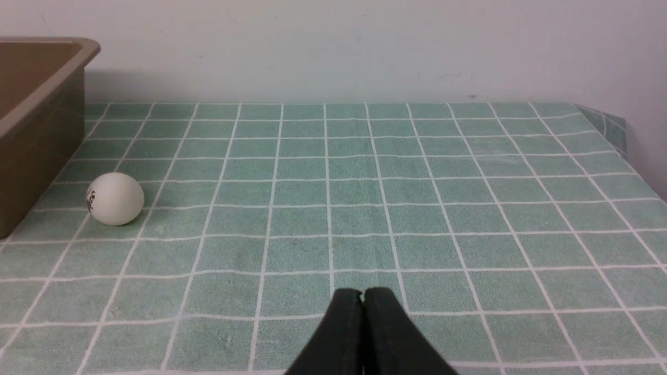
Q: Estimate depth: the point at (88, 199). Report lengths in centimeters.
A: 36.1 centimeters
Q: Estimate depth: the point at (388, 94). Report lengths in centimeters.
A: 54.8 centimeters
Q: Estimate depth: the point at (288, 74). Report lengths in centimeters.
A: 52.7 centimeters
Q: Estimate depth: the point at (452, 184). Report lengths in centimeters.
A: 42.4 centimeters
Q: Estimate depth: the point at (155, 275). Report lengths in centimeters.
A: 33.2 centimeters
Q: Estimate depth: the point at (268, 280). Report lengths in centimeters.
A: 33.0 centimeters
